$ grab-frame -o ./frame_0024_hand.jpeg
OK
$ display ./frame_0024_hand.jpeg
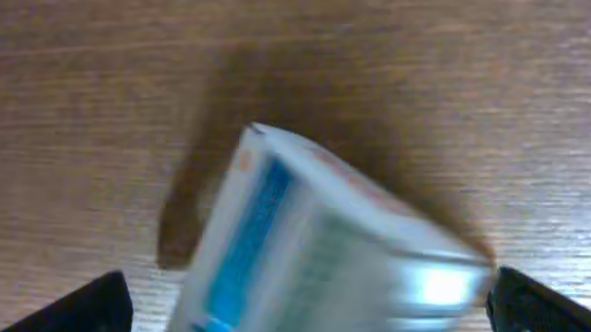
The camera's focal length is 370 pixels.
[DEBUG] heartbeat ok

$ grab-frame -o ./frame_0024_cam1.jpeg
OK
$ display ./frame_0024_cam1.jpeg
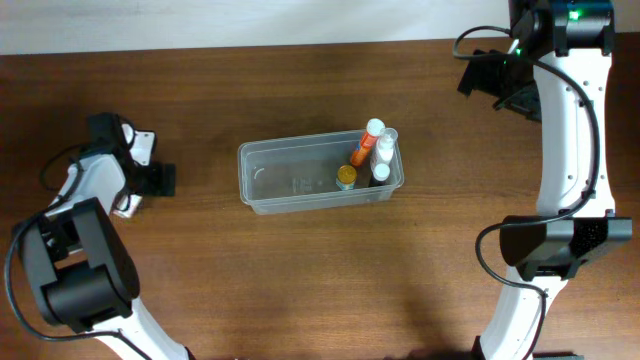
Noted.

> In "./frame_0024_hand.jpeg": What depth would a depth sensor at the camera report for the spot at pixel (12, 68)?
Roughly 11.0 centimeters
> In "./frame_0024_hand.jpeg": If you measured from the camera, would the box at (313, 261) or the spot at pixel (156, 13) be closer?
The box at (313, 261)
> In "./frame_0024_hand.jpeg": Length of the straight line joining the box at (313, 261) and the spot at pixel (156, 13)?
Roughly 7.7 centimeters
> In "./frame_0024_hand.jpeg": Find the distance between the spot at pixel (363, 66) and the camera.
Roughly 9.4 centimeters
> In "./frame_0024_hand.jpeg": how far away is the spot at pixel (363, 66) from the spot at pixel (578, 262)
Roughly 7.7 centimeters
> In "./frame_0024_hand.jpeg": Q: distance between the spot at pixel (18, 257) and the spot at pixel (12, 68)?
Roughly 5.8 centimeters
